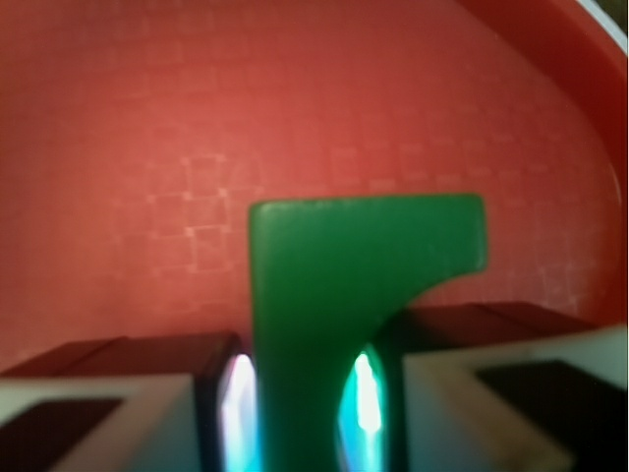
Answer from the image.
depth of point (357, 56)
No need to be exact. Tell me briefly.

86 millimeters or so.

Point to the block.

(334, 256)

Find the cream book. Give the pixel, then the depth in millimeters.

There isn't a cream book in this view.

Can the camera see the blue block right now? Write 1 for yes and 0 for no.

0

